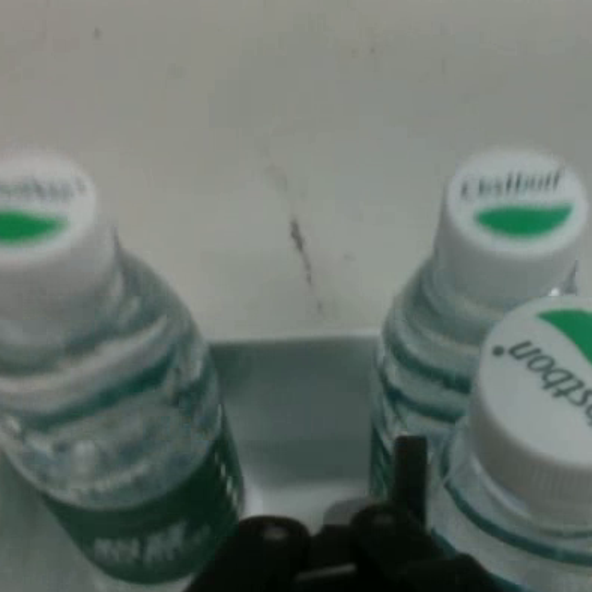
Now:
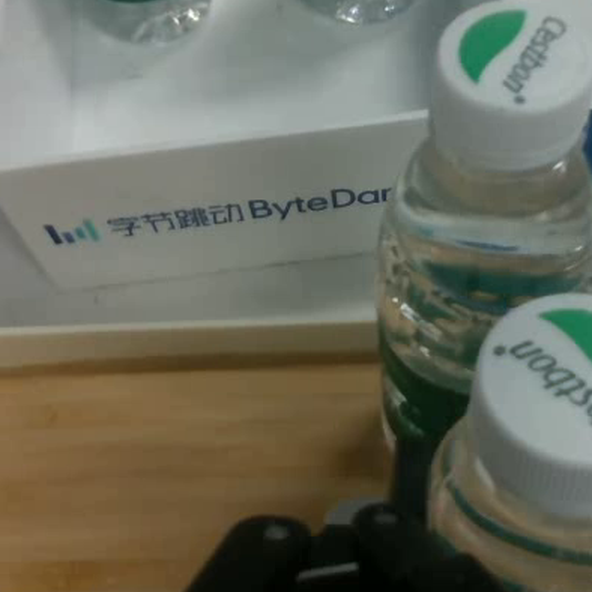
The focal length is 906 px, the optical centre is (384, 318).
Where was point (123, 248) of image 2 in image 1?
out of view
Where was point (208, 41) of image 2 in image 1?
out of view
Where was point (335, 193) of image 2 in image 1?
out of view
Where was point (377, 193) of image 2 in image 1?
out of view
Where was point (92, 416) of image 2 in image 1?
out of view
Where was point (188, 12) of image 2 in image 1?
hidden
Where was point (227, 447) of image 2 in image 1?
out of view
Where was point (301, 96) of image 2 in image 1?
out of view
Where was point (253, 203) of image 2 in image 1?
out of view
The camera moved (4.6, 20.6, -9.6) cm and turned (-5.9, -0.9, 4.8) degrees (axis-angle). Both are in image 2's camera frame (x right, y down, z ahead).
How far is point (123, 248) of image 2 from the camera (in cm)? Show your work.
Match in image 1: out of view, so can't triangulate
Depth ≈ 35.2 cm
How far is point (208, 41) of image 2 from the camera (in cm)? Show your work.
Match in image 1: out of view, so can't triangulate
Depth ≈ 44.5 cm
